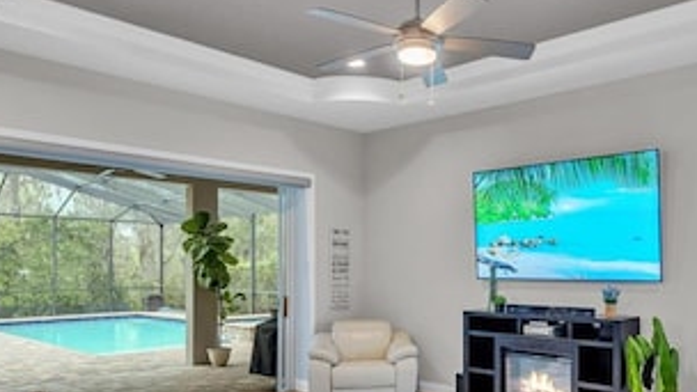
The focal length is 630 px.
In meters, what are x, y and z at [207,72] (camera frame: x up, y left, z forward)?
(0.97, 1.09, 5.47)

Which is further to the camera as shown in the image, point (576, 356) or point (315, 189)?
point (315, 189)

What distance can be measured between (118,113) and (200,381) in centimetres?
324

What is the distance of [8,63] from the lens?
4970mm

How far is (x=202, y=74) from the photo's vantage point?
5482 millimetres

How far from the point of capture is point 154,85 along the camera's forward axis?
5.67m

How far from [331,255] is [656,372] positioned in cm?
360

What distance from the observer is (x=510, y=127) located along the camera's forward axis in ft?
18.6

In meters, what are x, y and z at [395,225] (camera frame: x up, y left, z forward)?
(-0.34, -0.54, 6.68)

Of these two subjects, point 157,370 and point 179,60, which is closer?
point 179,60

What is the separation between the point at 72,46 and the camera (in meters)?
4.89

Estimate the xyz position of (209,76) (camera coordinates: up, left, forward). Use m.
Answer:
(0.94, 1.08, 5.52)

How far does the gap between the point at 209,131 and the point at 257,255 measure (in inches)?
326

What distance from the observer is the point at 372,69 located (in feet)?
18.8

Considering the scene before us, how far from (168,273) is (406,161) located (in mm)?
10580

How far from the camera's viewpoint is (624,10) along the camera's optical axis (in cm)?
427

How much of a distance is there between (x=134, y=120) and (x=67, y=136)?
54 centimetres

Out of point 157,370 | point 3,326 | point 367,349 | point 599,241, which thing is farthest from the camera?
point 3,326

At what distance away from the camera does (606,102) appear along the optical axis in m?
5.00

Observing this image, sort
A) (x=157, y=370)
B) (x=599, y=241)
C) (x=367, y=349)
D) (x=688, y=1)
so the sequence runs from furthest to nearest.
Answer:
(x=157, y=370)
(x=367, y=349)
(x=599, y=241)
(x=688, y=1)

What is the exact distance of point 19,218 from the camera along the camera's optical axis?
13.4 metres

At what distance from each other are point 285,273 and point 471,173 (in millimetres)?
2273
